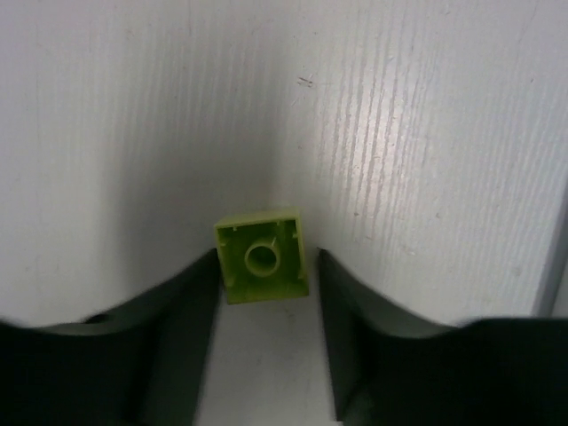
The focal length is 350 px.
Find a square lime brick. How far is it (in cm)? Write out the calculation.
Position in the image: (259, 244)
Edges: (220, 261), (304, 251)
Size in the image = √((304 − 220)² + (261 − 251)²) = 85 px
Real size ≈ 3.1 cm
Depth = focal length × real size ÷ size in the image = 350 × 3.1 ÷ 85 = 12.8 cm
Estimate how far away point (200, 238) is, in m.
0.150
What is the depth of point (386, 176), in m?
0.143
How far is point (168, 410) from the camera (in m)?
0.082
